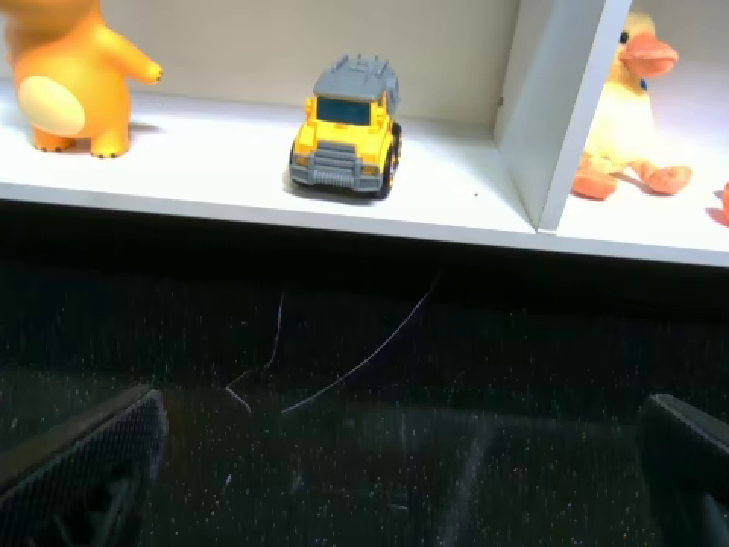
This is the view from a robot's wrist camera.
From the camera's viewpoint, the farther of point (55,514) and the truck seen at (348,125) is the truck seen at (348,125).
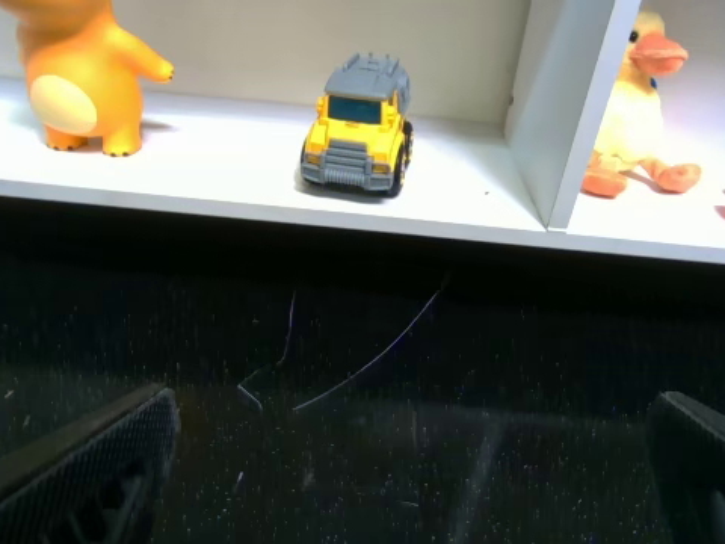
From the camera's viewpoint, the farther of point (327,442) and point (53,168) is point (53,168).
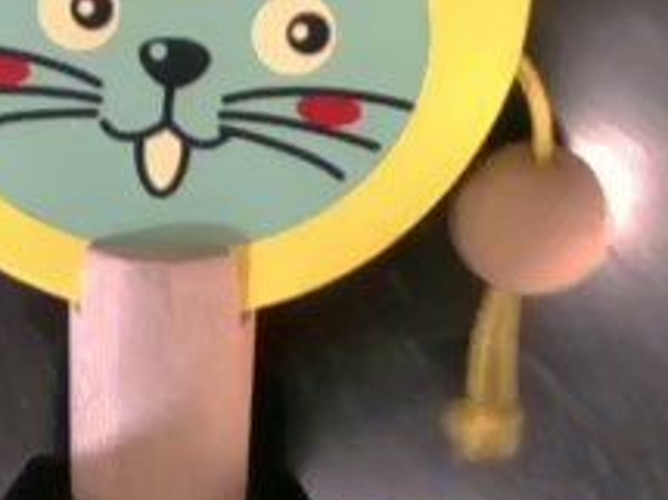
From the camera's viewpoint, the farther of point (526,368) and point (215,178) is point (526,368).
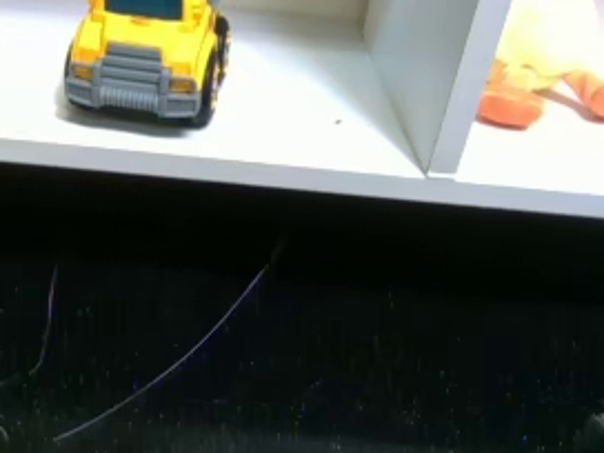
From the camera's viewpoint, the farther of point (409,349) and the yellow truck seen at (152,21) is point (409,349).
